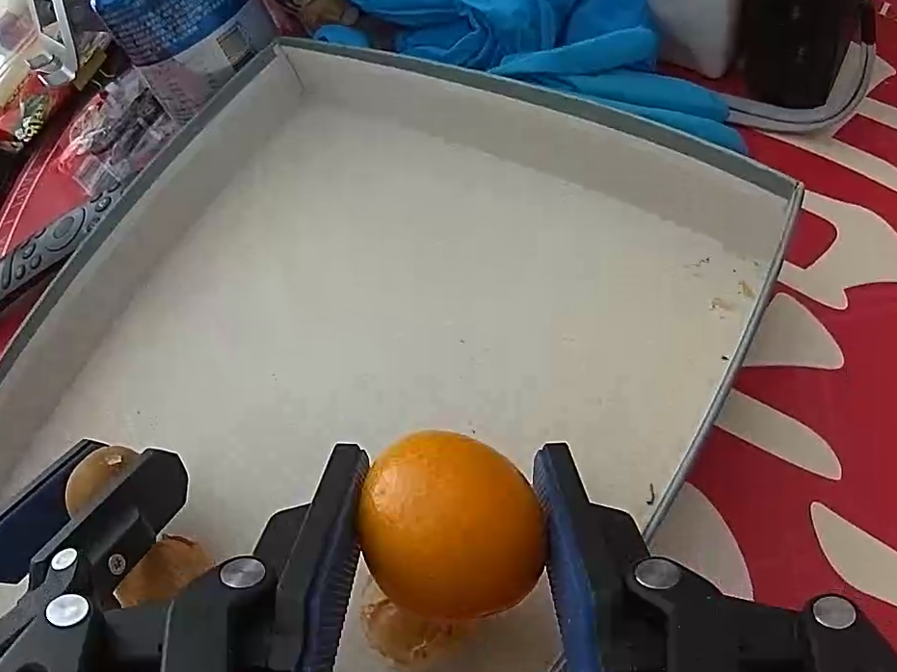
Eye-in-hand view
Which one is more in the foreground, the orange near (x=451, y=523) or the red tabletop near (x=880, y=325)?
=> orange
I'm about to grab the orange near (x=451, y=523). How wide is it? I need it in cm. Digits only.
=> 3.2
What's the distance between the orange near (x=451, y=523) and the red tabletop near (x=880, y=325)? I need it in cm. Digits only.
=> 14.2
